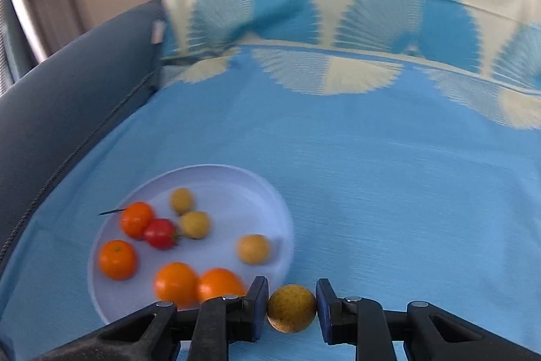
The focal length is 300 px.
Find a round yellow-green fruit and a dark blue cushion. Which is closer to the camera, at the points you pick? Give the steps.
Round yellow-green fruit: pixel (291, 308), depth ≈ 12.2 cm
Dark blue cushion: pixel (55, 114), depth ≈ 30.5 cm
Comparison: 12.2 < 30.5
Answer: round yellow-green fruit
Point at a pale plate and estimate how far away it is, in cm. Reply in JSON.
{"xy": [224, 174], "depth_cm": 30.3}
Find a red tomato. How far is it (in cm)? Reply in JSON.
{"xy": [160, 234], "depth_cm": 25.6}
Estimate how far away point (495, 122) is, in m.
0.351
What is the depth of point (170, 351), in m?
0.074
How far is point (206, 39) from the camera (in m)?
0.490
